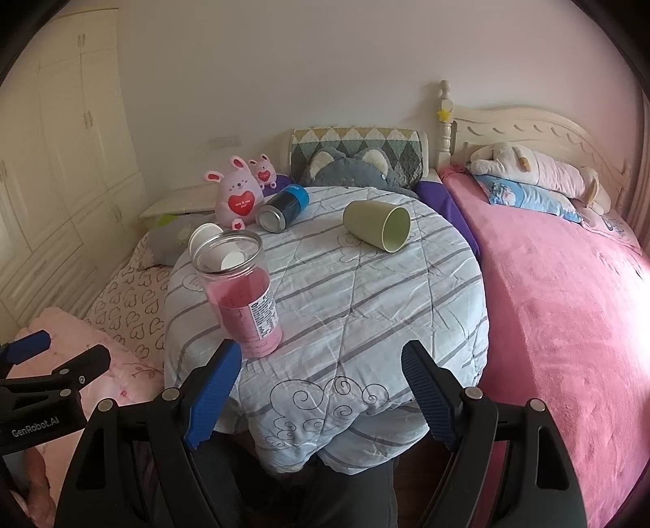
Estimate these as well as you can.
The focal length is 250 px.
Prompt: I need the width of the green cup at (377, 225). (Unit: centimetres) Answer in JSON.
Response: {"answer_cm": 7.3}

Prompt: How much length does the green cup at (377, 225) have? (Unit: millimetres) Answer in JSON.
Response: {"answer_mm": 120}

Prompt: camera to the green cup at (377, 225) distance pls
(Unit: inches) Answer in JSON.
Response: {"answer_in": 14.7}

